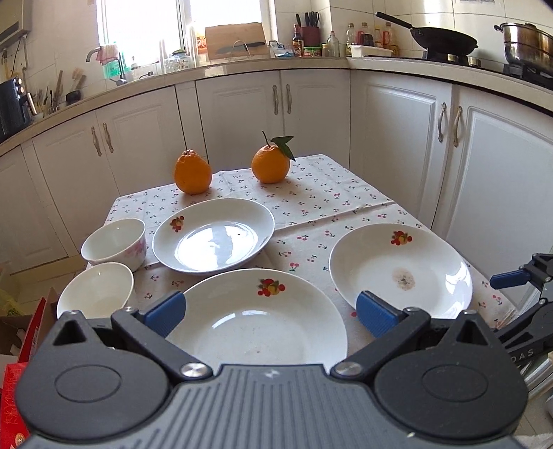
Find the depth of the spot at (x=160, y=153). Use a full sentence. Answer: From the look of it, the spot at (x=160, y=153) is 107.1 cm from the camera.
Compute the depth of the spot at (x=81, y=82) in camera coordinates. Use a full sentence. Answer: Seen from the camera, the spot at (x=81, y=82) lies at a depth of 107.0 cm.
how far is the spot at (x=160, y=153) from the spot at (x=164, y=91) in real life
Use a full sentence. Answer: Between the spot at (x=164, y=91) and the spot at (x=160, y=153), the distance is 28.5 cm.
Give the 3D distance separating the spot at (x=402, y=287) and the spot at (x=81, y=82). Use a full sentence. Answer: The distance separating the spot at (x=402, y=287) and the spot at (x=81, y=82) is roughly 179.1 cm.
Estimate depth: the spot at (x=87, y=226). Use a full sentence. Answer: The camera sees the spot at (x=87, y=226) at a depth of 109.1 cm.
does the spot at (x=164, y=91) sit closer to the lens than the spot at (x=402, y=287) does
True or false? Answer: false
